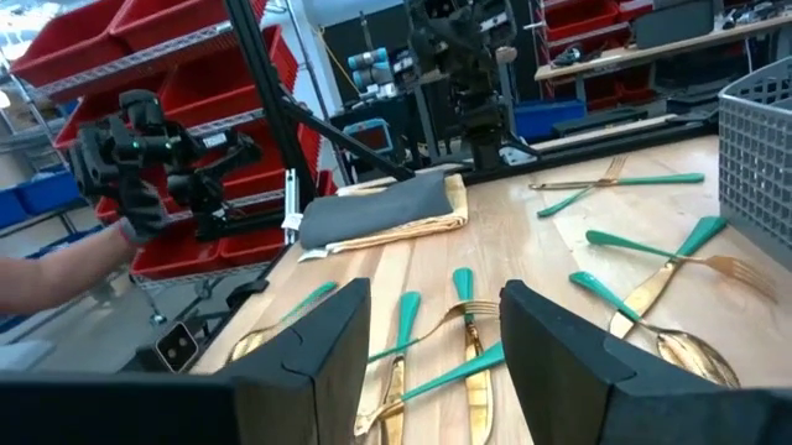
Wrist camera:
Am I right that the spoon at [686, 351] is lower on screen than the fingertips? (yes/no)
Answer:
yes
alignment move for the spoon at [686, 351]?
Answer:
right by 19.2 cm, then down by 12.6 cm
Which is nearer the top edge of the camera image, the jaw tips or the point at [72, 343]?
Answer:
the jaw tips
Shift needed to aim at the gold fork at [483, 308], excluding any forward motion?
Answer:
right by 7.0 cm, then down by 15.4 cm
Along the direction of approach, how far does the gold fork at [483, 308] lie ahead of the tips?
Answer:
23.3 cm
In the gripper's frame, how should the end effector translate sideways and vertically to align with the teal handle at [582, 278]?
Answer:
right by 16.8 cm, then down by 13.1 cm
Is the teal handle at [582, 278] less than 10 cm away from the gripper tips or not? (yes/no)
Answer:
no
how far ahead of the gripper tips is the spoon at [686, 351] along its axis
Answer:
13.4 cm
